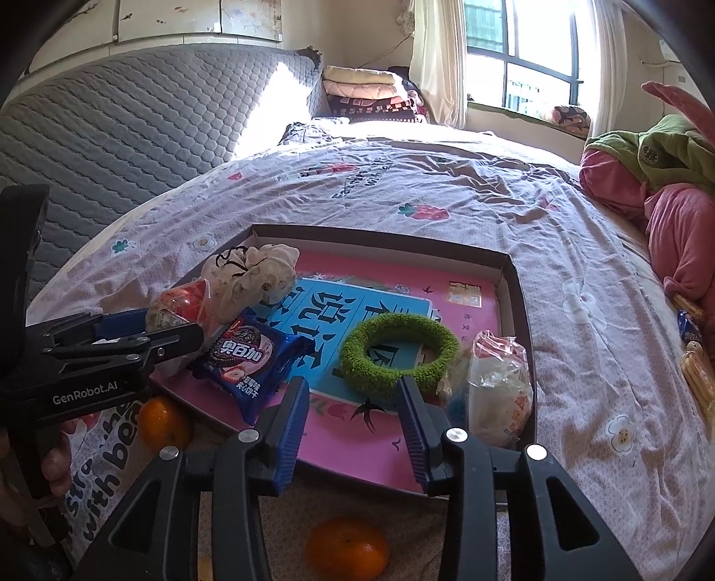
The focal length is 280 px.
Of the point at (254, 473) and the point at (519, 184), the camera is farther from the point at (519, 184).
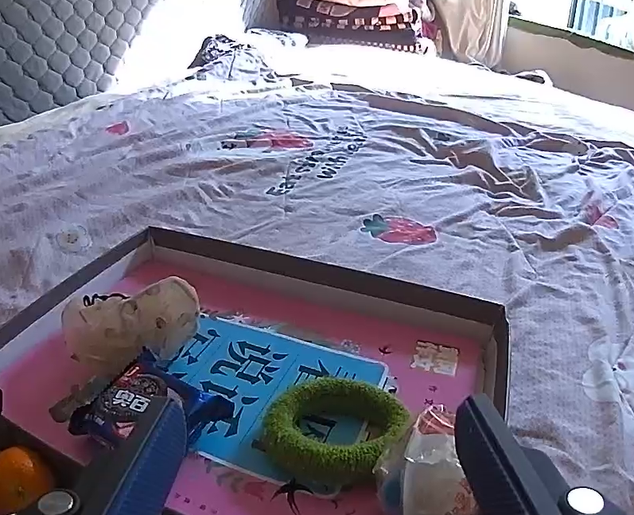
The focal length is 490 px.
Of the point at (394, 450) and the point at (137, 429), the camera is farther from the point at (394, 450).
